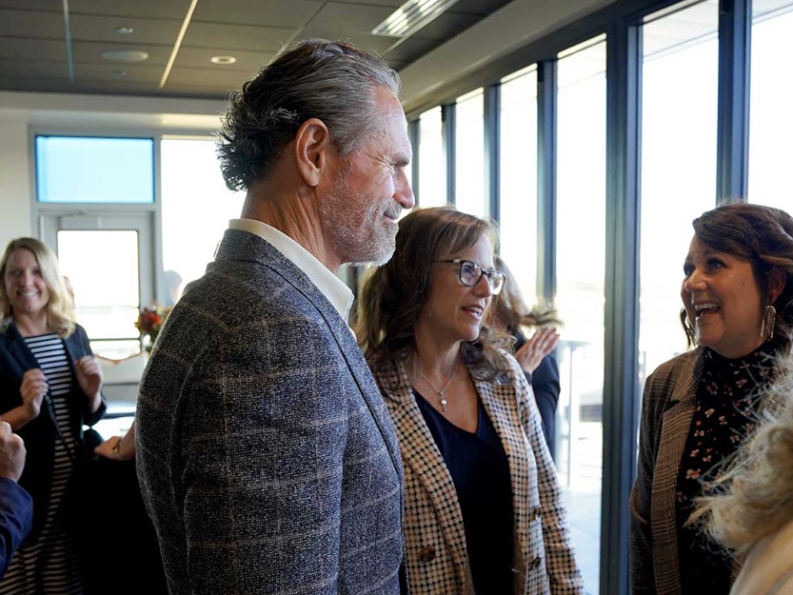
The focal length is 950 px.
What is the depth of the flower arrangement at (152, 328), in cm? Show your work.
Edges: (169, 305), (145, 351)
Real span ≈ 28.0 cm
Span in the image = √((169 - 145)² + (351 - 305)²) = 52 px
Depth = focal length · real span / span in the image = 950 · 28.0 / 52 = 511.5 cm
